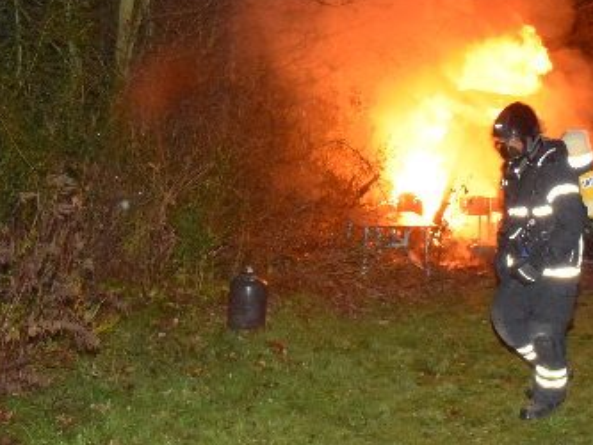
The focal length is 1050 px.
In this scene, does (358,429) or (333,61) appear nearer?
(358,429)

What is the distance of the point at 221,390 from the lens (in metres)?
7.15

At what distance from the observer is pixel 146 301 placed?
916cm

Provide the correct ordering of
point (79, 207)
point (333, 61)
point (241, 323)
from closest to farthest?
point (79, 207), point (241, 323), point (333, 61)

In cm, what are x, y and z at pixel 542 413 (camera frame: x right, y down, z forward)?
(156, 121, 653)

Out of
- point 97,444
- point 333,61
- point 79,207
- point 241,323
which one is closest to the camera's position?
point 97,444

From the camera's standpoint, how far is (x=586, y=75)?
20187mm

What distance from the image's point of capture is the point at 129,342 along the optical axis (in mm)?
8029

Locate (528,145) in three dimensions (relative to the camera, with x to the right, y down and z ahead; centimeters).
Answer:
(144, -48, 643)

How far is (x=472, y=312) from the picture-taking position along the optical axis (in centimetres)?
1027

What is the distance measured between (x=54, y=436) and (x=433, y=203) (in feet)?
32.5

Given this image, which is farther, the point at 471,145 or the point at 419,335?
the point at 471,145

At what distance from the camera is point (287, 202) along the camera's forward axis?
11062mm

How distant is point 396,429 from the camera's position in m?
6.48

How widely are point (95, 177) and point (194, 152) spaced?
161cm

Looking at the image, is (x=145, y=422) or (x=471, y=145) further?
(x=471, y=145)

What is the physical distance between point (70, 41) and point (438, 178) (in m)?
8.80

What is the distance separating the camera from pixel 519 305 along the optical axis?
21.8 feet

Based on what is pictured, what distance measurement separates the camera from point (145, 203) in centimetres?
942

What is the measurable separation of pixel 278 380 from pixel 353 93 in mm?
7408

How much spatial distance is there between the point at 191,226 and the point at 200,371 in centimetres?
223

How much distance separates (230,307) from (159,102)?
3.04 metres

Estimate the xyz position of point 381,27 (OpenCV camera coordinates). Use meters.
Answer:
(1.23, -2.79, 14.95)
